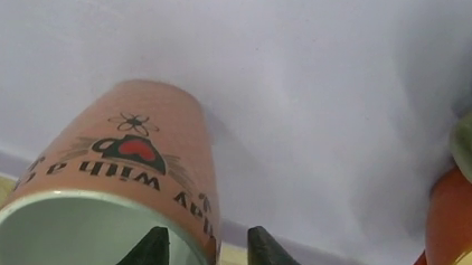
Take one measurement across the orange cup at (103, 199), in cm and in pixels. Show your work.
Physical span ≈ 5.9 cm
Edges: (17, 184), (218, 219)
Span in the image = √((218 - 17)² + (219 - 184)²) = 204 px
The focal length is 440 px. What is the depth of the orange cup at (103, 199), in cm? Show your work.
Depth = focal length · physical span / span in the image = 440 · 5.9 / 204 = 12.7 cm
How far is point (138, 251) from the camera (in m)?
0.117
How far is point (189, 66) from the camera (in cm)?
17.9
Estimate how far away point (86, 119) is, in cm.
14.5
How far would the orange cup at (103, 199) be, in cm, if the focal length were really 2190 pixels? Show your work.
Depth = focal length · physical span / span in the image = 2190 · 5.9 / 204 = 63.3 cm
